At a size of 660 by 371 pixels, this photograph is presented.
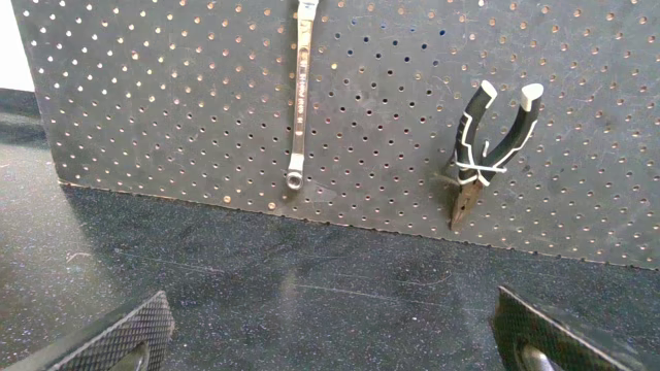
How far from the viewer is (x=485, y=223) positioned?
14.15 inches

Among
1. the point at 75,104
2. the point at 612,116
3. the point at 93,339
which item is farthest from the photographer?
the point at 75,104

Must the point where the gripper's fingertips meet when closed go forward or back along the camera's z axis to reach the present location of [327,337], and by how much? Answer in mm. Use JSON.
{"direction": "forward", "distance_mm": 159}

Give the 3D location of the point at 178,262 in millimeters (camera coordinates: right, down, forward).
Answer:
(-133, 70, 308)

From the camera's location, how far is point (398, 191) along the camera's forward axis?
1.161 feet

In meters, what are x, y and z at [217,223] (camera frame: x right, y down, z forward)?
(-0.115, 0.040, 0.362)

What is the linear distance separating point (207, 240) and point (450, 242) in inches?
10.24

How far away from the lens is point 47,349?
67 millimetres

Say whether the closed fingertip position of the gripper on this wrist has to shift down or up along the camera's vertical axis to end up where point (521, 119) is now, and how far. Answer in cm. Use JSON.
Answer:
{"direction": "up", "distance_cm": 8.9}

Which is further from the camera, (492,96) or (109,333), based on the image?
(492,96)

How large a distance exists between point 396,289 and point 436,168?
12.6 cm

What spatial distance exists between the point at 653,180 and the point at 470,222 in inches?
6.61

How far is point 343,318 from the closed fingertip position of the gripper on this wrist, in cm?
19.1

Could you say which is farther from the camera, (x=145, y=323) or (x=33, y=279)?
(x=33, y=279)

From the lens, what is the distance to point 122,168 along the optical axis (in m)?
0.381

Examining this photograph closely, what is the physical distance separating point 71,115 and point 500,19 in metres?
0.434

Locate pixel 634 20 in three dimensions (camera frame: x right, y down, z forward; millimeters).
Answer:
(251, -134, 267)

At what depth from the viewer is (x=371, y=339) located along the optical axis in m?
0.257

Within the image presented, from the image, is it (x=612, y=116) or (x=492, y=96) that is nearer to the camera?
(x=492, y=96)

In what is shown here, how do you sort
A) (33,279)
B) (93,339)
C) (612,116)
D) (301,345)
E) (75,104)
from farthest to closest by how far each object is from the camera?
(75,104) → (612,116) → (33,279) → (301,345) → (93,339)

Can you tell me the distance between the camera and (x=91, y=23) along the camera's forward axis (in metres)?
0.315

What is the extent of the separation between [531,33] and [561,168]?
133 mm

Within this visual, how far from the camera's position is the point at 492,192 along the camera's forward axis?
343 mm

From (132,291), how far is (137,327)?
226mm

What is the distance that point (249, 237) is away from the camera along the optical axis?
1.138ft

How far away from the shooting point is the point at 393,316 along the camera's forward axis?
278mm

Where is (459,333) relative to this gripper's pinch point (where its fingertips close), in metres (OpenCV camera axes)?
(0.110, 0.084, 0.173)
